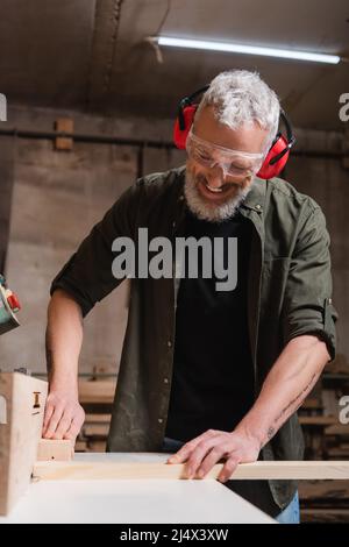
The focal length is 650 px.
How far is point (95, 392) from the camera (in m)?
6.062
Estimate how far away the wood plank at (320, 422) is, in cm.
633.2
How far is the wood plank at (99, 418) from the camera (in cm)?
601.2
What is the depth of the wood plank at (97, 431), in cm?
605.9
